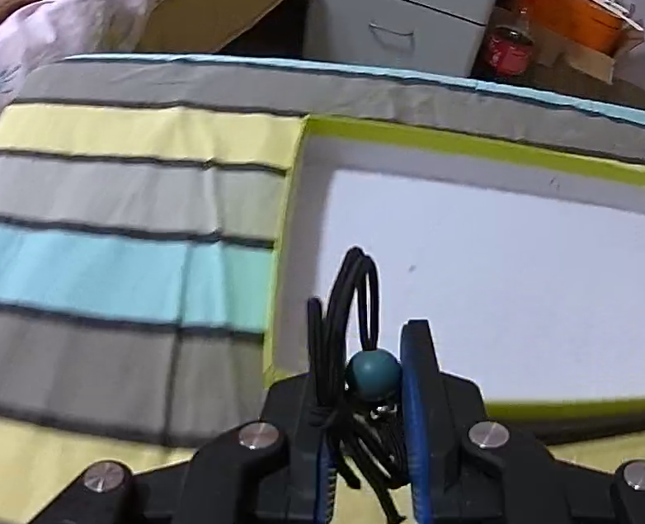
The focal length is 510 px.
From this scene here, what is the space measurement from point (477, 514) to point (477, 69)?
1.176 metres

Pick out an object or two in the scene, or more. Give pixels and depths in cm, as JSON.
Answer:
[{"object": "teal bead", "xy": [374, 375], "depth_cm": 10.9}]

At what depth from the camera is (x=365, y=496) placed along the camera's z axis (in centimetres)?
18.9

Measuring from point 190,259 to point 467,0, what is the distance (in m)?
0.882

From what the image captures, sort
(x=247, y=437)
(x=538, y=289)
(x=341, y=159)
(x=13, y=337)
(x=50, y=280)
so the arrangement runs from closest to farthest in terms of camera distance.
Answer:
1. (x=247, y=437)
2. (x=13, y=337)
3. (x=50, y=280)
4. (x=538, y=289)
5. (x=341, y=159)

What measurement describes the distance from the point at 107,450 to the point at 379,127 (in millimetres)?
212

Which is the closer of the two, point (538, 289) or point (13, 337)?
point (13, 337)

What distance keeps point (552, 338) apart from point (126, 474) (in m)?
0.224

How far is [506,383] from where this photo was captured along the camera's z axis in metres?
0.222

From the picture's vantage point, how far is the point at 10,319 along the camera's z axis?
211 mm

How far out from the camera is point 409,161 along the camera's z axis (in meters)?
0.285

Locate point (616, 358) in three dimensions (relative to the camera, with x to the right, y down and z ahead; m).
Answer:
(0.154, 0.055, 0.235)

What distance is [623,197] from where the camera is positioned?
11.53 inches

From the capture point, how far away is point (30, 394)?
0.193 metres

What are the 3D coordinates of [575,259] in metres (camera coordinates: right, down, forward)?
(0.147, 0.001, 0.271)

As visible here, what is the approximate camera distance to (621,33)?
0.986 m

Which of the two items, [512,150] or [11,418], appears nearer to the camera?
[11,418]

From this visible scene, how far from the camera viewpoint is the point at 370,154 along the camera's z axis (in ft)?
0.931
